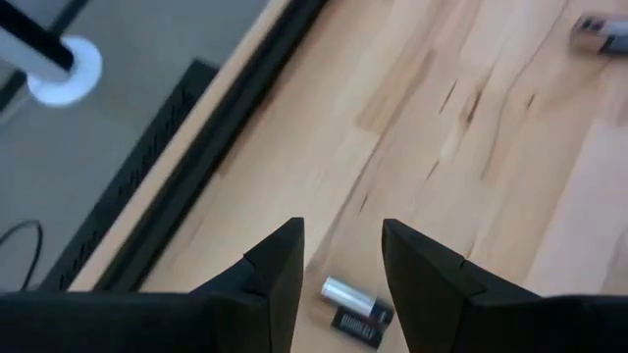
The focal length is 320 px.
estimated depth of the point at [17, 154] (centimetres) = 120
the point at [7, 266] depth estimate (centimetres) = 110
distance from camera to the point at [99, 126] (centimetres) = 120
